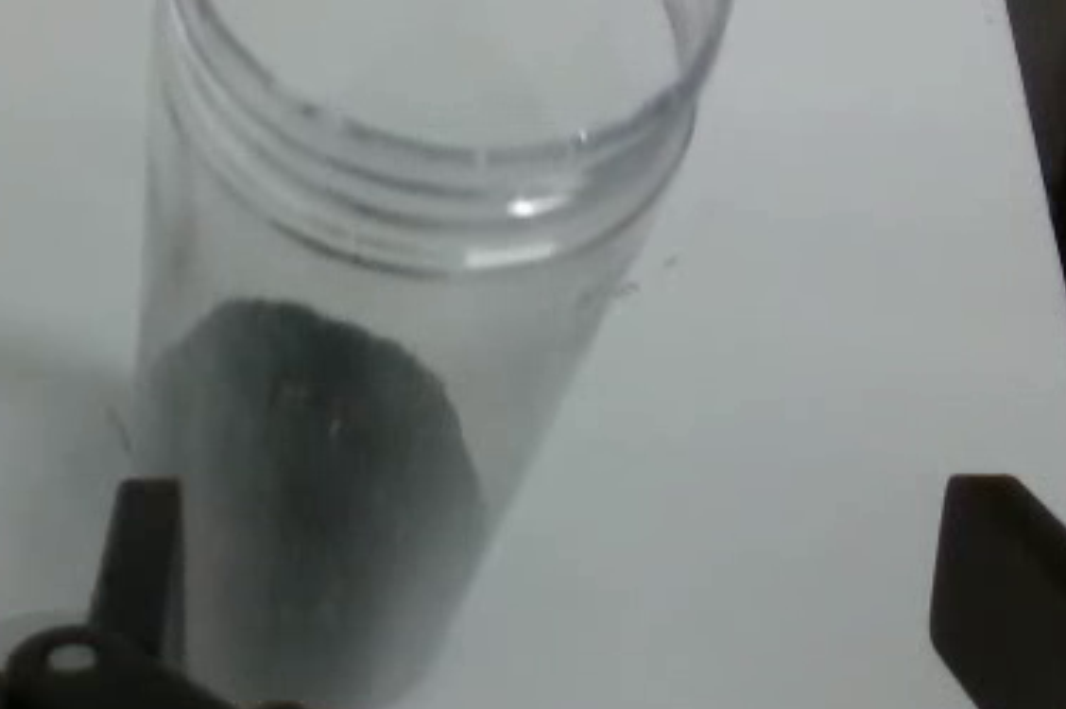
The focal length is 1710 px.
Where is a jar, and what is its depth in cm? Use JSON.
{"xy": [429, 199], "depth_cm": 17.5}
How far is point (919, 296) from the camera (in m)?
0.38
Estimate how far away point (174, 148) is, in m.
0.20
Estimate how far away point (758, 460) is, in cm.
35.6
